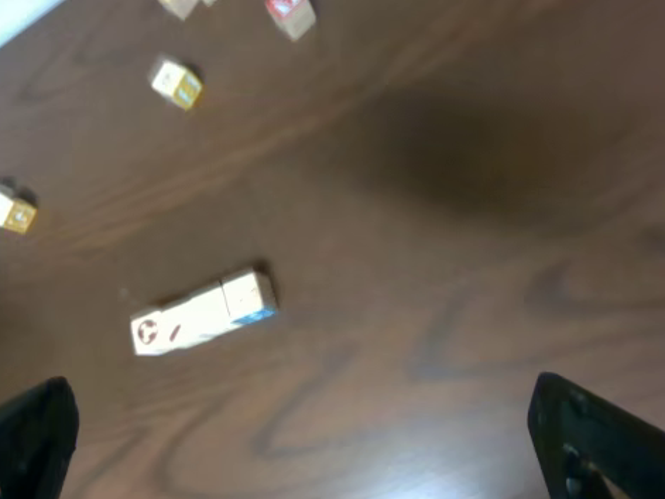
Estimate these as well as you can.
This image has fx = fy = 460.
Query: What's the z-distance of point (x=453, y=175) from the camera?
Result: Roughly 35.3 cm
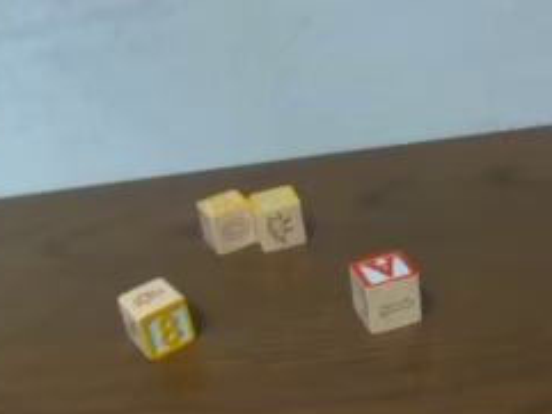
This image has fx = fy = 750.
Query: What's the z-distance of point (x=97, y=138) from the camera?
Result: Roughly 61.2 cm
